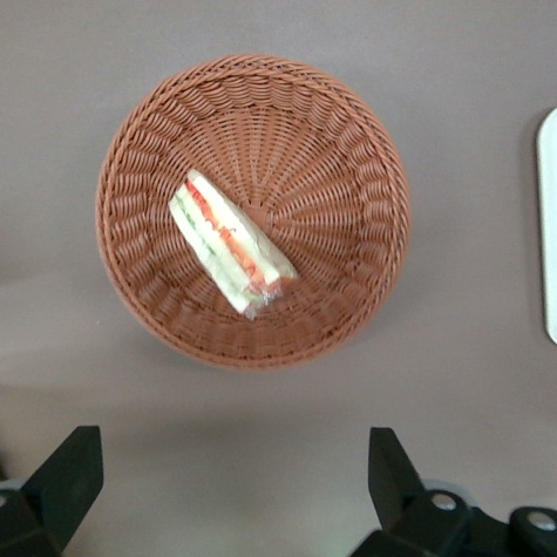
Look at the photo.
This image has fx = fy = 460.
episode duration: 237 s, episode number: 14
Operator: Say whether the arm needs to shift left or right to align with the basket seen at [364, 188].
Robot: Right
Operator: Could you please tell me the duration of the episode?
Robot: 237 s
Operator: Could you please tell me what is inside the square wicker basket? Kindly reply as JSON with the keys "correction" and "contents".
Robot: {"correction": "The basket is round, not square.", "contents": "a wrapped sandwich"}
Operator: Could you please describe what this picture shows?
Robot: A wrapped sandwich lies in a round brown woven basket on a grey surface, with black gripper parts at the bottom and part of a white object at the right edge.
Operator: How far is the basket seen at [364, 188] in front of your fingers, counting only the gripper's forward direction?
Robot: 12.0 inches
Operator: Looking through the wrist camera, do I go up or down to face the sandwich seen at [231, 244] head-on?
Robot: Up
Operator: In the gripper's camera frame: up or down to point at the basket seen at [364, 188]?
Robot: Up
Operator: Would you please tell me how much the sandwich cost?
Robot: I'm afraid I can't tell the sandwich's price from a photo.
